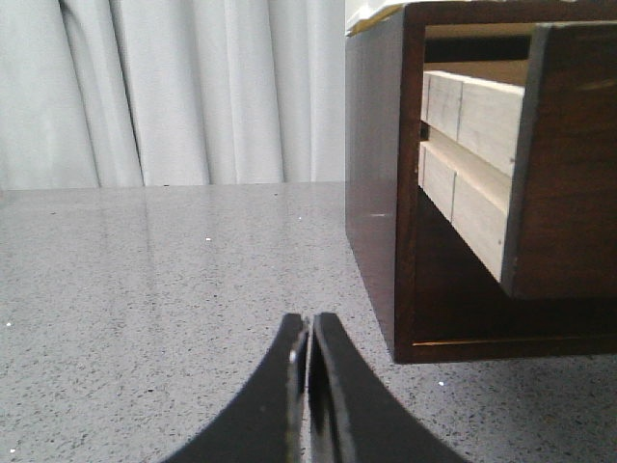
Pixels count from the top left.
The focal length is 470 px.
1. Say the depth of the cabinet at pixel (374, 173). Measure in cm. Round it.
34 cm
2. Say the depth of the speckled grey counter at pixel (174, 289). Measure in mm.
417 mm
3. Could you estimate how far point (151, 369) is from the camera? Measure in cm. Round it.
31 cm
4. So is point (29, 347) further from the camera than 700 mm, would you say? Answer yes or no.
No
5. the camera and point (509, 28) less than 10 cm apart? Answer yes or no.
No
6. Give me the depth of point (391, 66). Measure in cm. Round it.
27 cm
